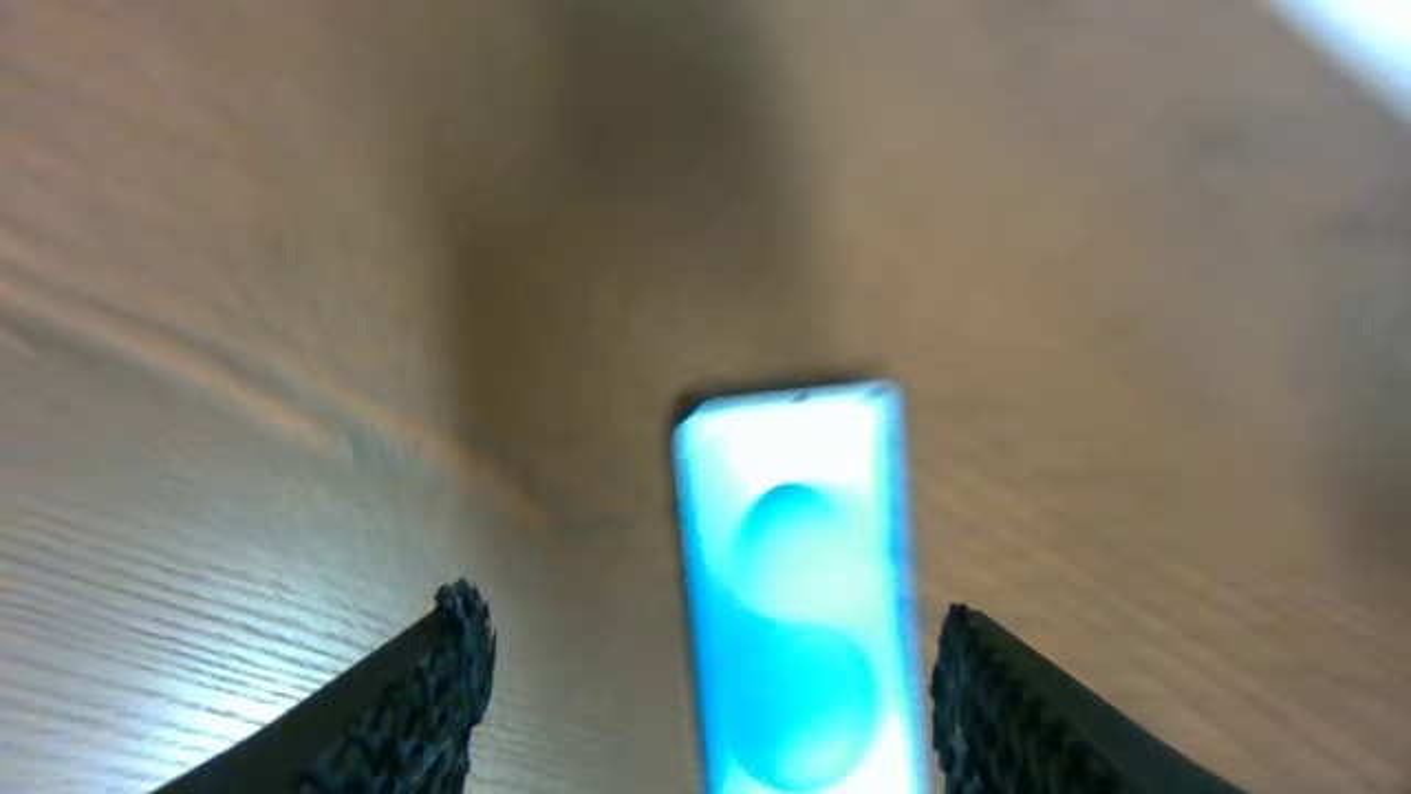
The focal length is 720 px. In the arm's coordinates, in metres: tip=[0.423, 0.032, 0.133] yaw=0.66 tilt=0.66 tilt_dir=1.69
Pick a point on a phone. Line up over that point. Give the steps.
Phone: pixel (790, 453)
Going straight down, the gripper lands at: (542, 545)
Gap right in the picture: about 0.080 m
Gap up in the picture: about 0.029 m
Picture right, in the arm's axes = (cos(yaw), sin(yaw)) = (cos(0.66), sin(0.66)) = (0.790, 0.613)
Picture up, in the arm's axes = (-sin(yaw), cos(yaw)) = (-0.613, 0.790)
Move = gap right * picture right + gap up * picture up = 0.080 * (0.790, 0.613) + 0.029 * (-0.613, 0.790) = (0.045, 0.072) m
Goal = tip + move = (0.423, 0.032) + (0.045, 0.072) = (0.468, 0.104) m
Length of the move = sqrt(0.045^2 + 0.072^2) = 0.085 m
Lined up before the move (within 0.02 m)? 0.085 >= 0.02, so no
